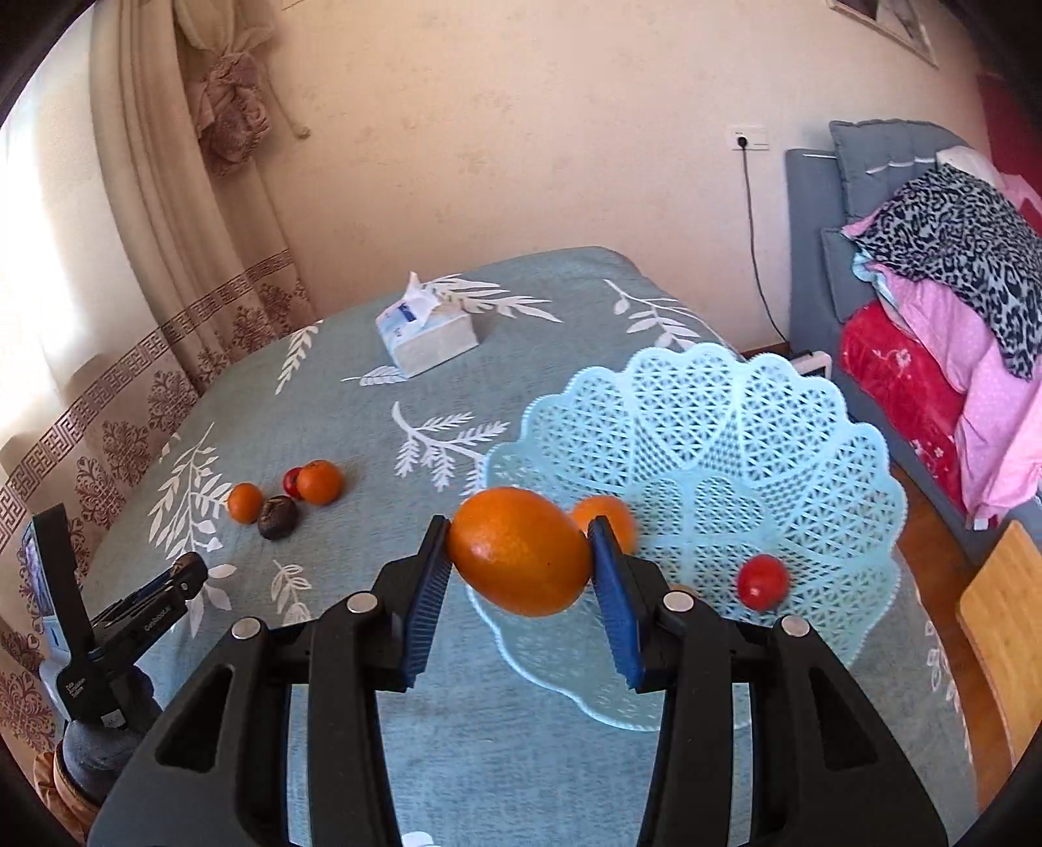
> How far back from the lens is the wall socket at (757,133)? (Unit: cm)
89.2 cm.
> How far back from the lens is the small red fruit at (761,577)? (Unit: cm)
14.8 cm.
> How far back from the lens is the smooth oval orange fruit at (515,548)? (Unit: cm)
10.2 cm.
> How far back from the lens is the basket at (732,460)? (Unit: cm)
22.1 cm.
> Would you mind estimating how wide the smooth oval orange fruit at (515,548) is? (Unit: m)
0.043 m.
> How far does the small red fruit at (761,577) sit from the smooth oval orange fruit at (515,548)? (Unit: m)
0.126 m.
